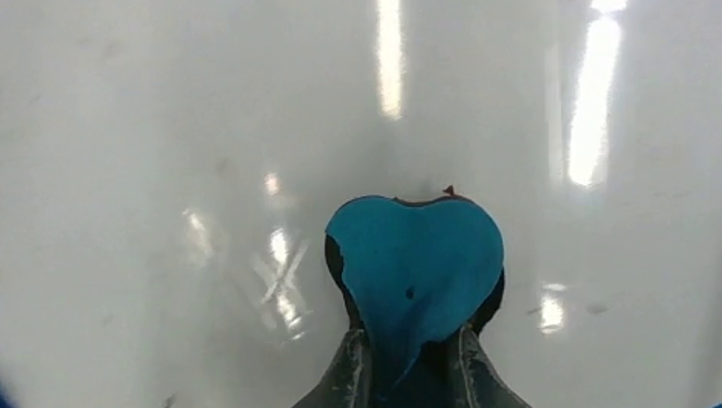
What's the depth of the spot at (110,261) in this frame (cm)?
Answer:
16.4 centimetres.
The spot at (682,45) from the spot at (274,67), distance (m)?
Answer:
0.090 metres.
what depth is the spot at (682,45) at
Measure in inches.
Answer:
5.6 inches.
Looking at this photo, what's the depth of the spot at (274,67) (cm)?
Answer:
15.6 centimetres.
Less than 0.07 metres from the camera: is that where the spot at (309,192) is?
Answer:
No.
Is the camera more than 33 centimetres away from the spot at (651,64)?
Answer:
No.
